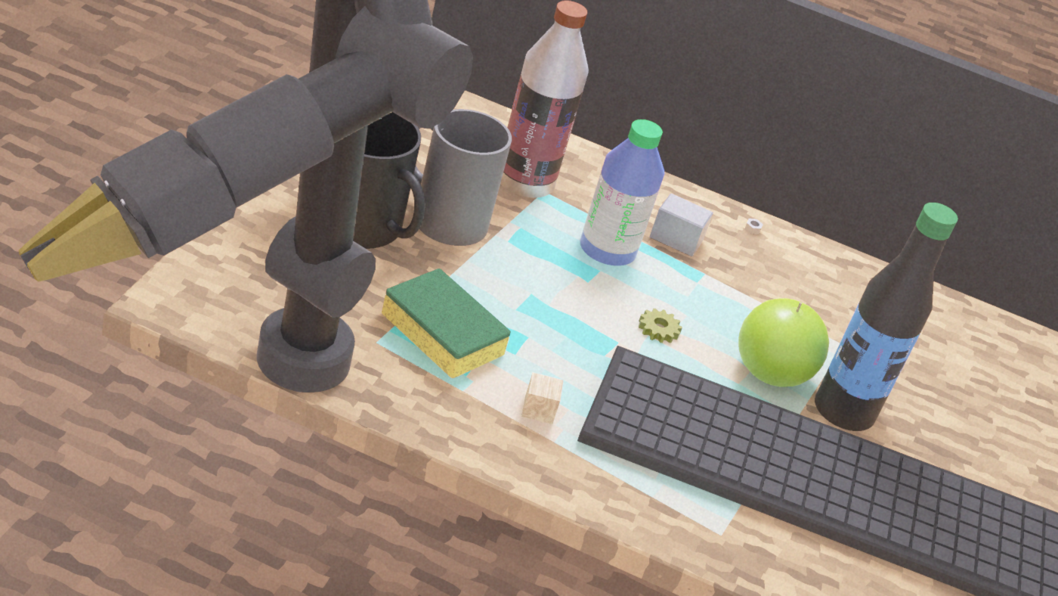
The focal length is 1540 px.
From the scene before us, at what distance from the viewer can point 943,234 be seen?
1292 mm

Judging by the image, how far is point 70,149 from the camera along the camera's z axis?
8.548 feet

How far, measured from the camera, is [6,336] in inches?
87.88

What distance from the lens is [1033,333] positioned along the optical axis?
63.16 inches

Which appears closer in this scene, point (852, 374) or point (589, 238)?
point (852, 374)

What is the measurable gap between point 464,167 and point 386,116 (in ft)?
0.313

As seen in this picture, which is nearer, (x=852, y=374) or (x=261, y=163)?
(x=261, y=163)

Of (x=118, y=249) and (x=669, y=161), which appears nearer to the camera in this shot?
(x=118, y=249)

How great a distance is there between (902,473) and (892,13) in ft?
8.528

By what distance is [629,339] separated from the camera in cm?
144.4

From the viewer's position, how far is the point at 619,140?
1917 mm

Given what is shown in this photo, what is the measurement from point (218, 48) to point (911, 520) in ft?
6.550

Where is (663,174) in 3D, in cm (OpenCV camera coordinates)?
(13.0, -11.9, 148.5)

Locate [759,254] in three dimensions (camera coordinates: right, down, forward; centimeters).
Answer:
(24.1, -4.5, 160.2)

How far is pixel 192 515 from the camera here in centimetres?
205.5

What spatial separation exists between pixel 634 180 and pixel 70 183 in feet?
4.508

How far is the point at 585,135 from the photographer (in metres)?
1.931

